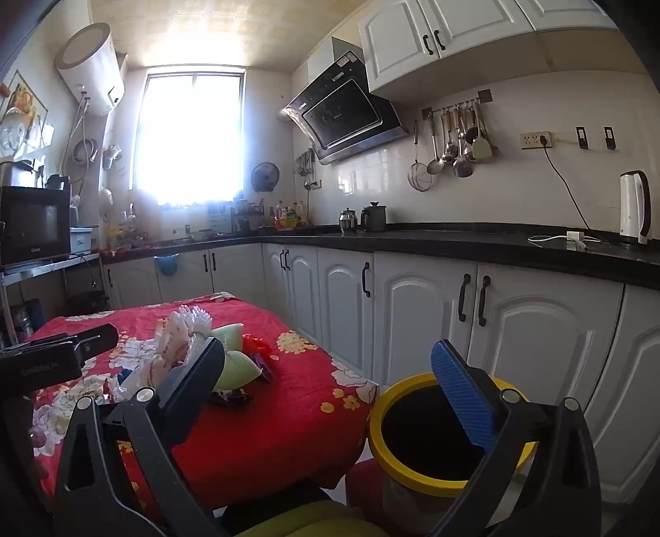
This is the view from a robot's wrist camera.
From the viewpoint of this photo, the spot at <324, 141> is 178cm away.
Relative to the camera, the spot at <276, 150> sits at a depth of 238cm.
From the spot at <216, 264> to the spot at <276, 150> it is 141cm.
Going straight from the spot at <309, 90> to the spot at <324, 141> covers 45cm.
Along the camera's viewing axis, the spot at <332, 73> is 116cm out.
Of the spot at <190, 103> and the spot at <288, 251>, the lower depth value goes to the spot at <288, 251>.
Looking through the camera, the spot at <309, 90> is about 139cm away.
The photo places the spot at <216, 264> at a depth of 172cm.
